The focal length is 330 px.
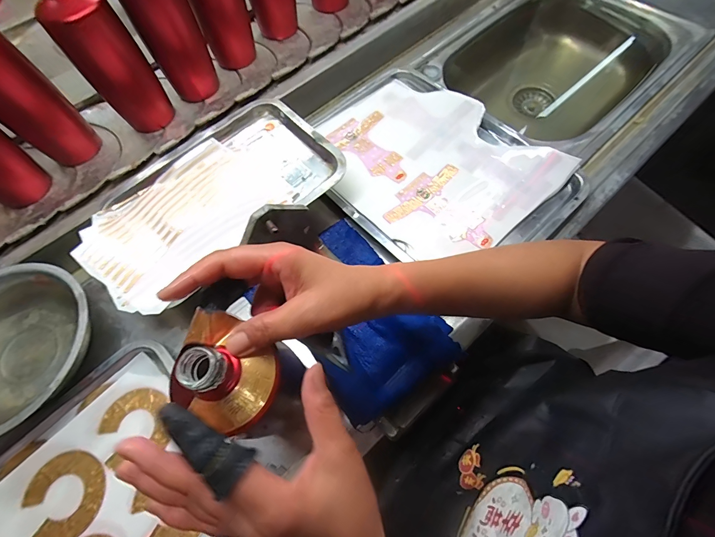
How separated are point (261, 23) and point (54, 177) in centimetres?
43.9

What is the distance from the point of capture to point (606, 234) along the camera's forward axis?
1.110 meters

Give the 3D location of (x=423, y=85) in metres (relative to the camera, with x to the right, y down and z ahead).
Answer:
(0.116, -0.320, 0.583)

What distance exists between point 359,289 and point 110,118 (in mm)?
591

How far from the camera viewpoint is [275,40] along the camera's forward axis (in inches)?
25.10

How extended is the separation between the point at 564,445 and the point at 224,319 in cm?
25.9

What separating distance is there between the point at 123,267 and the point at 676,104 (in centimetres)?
83.7

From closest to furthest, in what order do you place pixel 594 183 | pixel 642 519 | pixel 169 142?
1. pixel 642 519
2. pixel 594 183
3. pixel 169 142

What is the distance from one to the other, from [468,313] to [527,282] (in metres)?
0.058

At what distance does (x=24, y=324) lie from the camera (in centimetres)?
43.2

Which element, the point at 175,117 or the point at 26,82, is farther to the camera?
the point at 175,117

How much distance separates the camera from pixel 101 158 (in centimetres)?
52.3

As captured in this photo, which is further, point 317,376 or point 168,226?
point 168,226

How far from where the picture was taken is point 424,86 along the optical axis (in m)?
0.582

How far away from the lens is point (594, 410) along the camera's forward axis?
0.770 feet

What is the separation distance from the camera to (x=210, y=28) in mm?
546

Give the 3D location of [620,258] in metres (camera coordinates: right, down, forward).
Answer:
(0.226, -0.009, 0.285)

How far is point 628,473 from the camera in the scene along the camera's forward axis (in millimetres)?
189

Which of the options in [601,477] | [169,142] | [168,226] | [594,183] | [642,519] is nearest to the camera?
[642,519]

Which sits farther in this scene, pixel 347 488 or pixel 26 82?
pixel 26 82

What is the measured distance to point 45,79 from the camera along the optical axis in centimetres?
44.9

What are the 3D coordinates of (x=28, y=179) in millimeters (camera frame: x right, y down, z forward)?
(-477, -129, 483)
